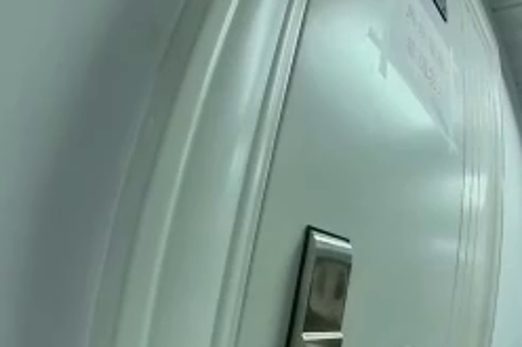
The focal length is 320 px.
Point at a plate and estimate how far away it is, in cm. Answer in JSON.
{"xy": [329, 293], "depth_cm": 30.9}
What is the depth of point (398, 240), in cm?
44.5
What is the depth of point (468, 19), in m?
0.80
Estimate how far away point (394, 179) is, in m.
0.43
